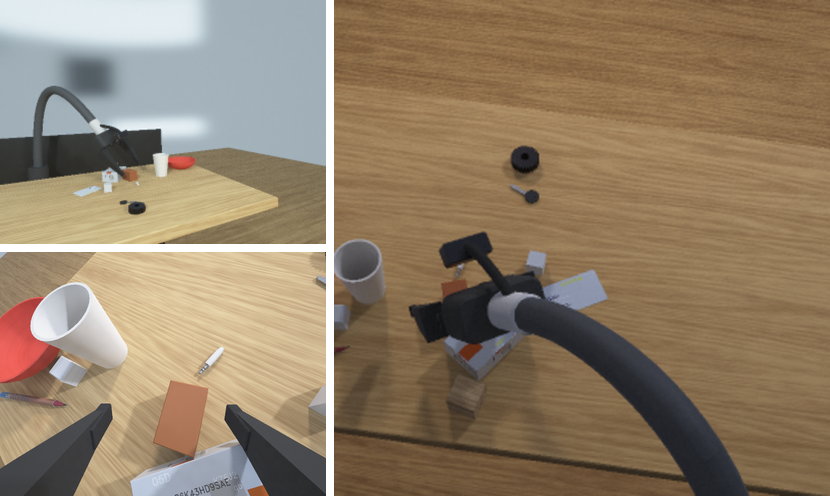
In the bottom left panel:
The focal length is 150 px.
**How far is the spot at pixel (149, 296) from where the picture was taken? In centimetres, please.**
24.2 cm.

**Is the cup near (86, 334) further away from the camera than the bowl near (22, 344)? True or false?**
False.

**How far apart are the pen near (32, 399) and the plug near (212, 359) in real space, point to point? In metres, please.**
0.254 m.

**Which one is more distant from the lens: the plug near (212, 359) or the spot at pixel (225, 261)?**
The spot at pixel (225, 261).

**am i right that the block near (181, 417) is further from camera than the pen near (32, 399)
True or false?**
False.

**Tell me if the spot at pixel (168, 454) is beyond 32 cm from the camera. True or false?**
False.

